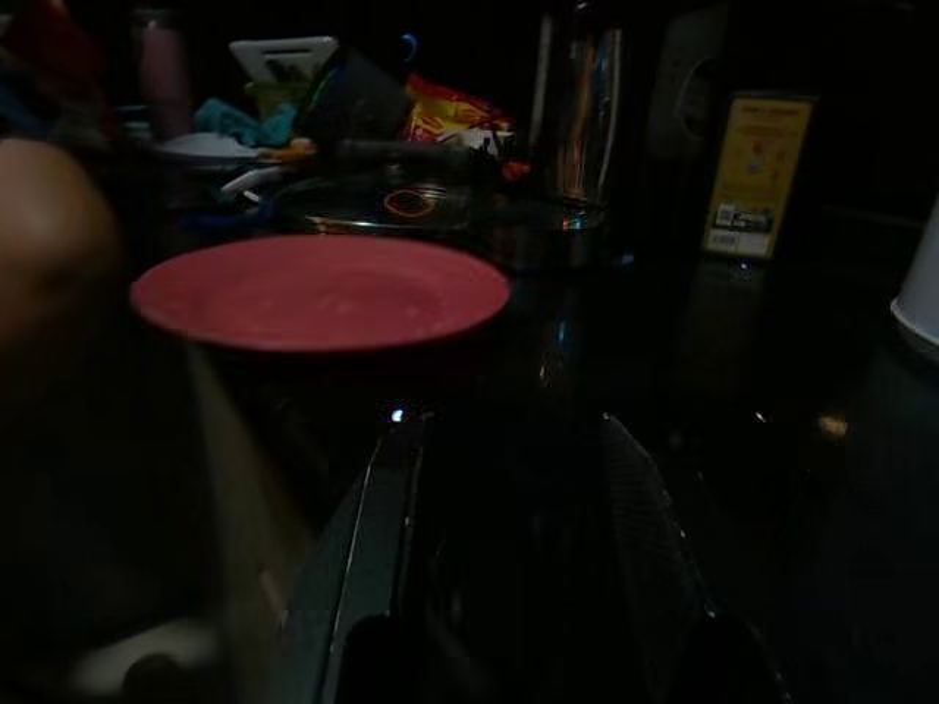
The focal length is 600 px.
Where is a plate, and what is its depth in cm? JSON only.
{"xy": [295, 292], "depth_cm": 37.2}
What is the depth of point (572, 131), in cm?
51.4
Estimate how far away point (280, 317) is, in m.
0.331
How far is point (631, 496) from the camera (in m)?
0.091
